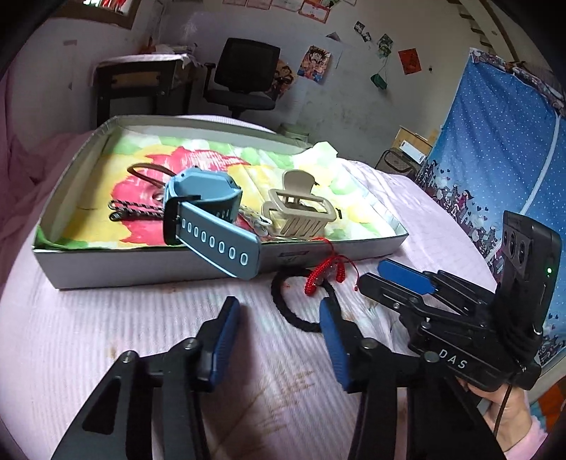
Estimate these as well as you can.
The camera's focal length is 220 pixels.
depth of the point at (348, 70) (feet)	5.2
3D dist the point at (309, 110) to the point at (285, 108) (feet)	0.8
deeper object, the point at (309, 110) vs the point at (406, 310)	point at (309, 110)
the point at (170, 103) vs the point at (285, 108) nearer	point at (170, 103)
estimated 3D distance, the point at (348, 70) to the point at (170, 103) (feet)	5.7
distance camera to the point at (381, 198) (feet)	1.5
